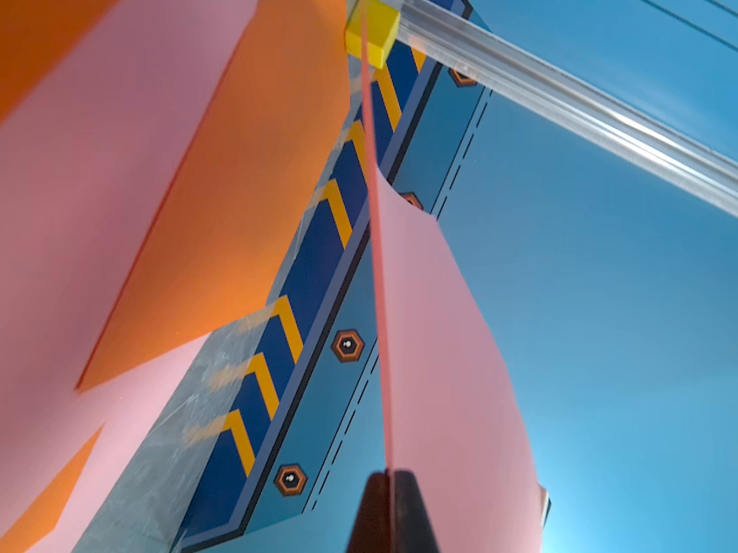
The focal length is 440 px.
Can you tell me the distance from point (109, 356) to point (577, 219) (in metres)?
0.591

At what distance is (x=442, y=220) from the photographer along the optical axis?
606 mm

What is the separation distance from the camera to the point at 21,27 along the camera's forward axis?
0.258 ft

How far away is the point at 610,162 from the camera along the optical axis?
23.40 inches

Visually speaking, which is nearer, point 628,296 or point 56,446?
point 56,446

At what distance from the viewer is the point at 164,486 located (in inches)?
14.92

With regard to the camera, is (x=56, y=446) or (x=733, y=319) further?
(x=733, y=319)

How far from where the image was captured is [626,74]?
0.490m

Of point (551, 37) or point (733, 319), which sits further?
point (733, 319)

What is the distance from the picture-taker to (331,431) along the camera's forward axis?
2.099 feet

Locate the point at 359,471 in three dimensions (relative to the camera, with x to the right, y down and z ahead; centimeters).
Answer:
(-1.1, 25.7, 64.6)

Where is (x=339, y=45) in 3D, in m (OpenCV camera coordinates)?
(-0.020, -0.150, 0.297)

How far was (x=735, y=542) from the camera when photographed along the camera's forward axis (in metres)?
0.650

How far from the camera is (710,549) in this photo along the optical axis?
0.652 meters

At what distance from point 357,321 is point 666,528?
1.770 ft

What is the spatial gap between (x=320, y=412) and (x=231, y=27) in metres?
0.553

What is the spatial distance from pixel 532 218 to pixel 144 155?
557 mm

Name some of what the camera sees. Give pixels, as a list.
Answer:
- pink sheet (450,363)
